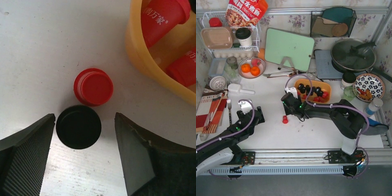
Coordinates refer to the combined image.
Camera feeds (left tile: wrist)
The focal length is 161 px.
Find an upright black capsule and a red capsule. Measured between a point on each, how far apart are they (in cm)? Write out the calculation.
Upright black capsule: at (78, 127), depth ≈ 12.0 cm
Red capsule: at (92, 86), depth ≈ 11.9 cm
Offset in the image plane ≈ 3.2 cm
Depth offset = 12.0 - 11.9 = 0.1 cm
Straight-line distance = sqrt(offset in the image plane^2 + depth offset^2) = sqrt(3.2^2 + 0.1^2) = 3.2 cm
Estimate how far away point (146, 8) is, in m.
0.130
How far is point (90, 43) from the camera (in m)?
0.153
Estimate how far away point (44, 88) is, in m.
0.159
